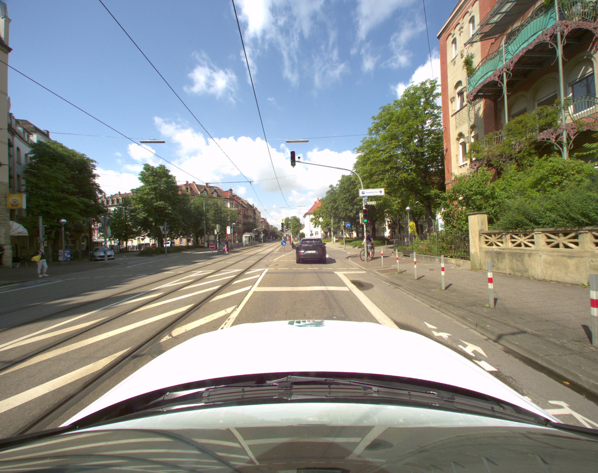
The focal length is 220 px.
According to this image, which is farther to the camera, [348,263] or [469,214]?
[348,263]

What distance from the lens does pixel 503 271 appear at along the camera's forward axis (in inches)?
279

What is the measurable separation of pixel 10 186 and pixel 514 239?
28.4 meters

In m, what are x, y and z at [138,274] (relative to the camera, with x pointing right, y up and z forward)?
(-8.51, -1.98, 11.59)

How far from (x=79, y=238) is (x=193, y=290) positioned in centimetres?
4971

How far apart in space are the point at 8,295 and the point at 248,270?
8.14 m

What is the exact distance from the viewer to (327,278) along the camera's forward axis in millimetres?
8238

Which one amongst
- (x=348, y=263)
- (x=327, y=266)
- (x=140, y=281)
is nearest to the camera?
(x=140, y=281)

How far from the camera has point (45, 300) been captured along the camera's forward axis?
630cm

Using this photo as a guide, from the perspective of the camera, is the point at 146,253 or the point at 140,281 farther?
the point at 146,253

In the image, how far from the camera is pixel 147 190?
107 feet

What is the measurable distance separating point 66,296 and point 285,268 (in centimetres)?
750

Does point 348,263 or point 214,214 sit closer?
point 348,263

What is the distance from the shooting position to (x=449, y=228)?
32.4 ft

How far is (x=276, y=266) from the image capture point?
11.6 m

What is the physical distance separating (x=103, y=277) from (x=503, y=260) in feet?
54.5

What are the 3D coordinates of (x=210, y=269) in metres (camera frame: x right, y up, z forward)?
(-4.75, -1.75, 11.49)

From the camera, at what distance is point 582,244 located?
5.18 m

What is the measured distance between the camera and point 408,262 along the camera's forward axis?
36.2 feet

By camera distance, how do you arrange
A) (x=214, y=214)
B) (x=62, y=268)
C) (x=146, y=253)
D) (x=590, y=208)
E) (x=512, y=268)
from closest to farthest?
(x=590, y=208)
(x=512, y=268)
(x=62, y=268)
(x=146, y=253)
(x=214, y=214)

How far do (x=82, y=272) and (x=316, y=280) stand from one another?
16.3m

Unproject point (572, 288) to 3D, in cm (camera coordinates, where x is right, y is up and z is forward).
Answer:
(614, -119, 511)

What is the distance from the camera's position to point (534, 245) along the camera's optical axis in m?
6.24
